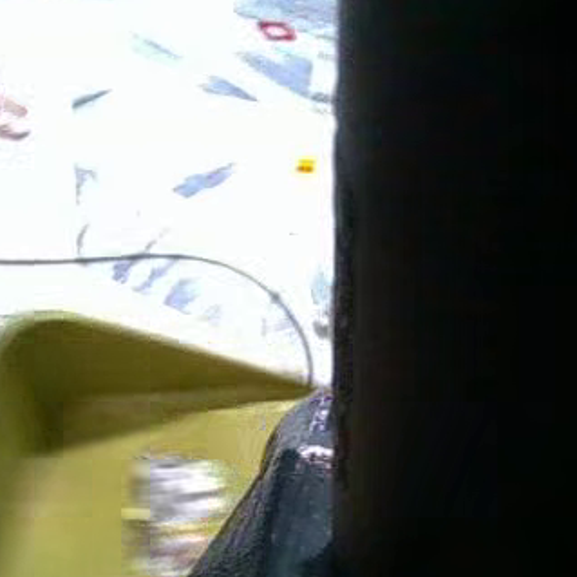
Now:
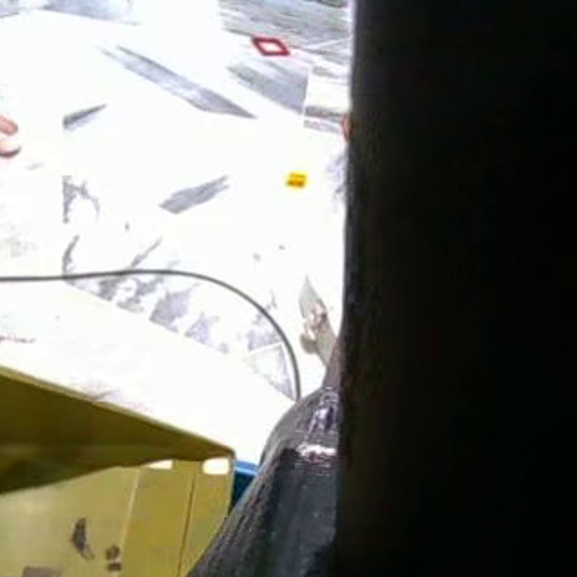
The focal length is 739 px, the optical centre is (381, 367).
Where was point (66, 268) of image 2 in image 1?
[79, 252]
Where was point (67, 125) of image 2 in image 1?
[77, 108]
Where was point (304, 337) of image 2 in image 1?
[317, 323]
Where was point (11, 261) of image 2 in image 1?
[25, 244]
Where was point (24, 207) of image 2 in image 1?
[36, 189]
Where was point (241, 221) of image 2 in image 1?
[251, 206]
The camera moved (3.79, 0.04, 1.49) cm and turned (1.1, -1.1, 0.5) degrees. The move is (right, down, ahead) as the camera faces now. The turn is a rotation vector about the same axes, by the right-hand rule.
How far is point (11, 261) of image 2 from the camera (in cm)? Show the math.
Match in image 1: (25, 244)
Lens distortion: small
Without the rotation = (25, 244) rotated by (-1.1, 1.1, -0.5) degrees = (42, 263)
Parallax in x = 42 - 11 = 31 px
Pixels from centre = 42 - 381 = -339 px
Depth = (focal length × move right - pixels from centre × move ahead) / parallax = (739 × 3.79 - (-339) × 1.49) / 31 = (2800.81 - (-505.11)) / 31 = 3305.92 / 31 = 106.6 cm
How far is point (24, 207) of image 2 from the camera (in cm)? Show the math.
Match in image 1: (36, 189)
Lens distortion: small
Without the rotation = (36, 189) rotated by (-1.1, 1.1, -0.5) degrees = (53, 208)
Parallax in x = 53 - 24 = 29 px
Pixels from centre = 53 - 381 = -328 px
Depth = (focal length × move right - pixels from centre × move ahead) / parallax = (739 × 3.79 - (-328) × 1.49) / 29 = (2800.81 - (-488.72)) / 29 = 3289.53 / 29 = 113.4 cm
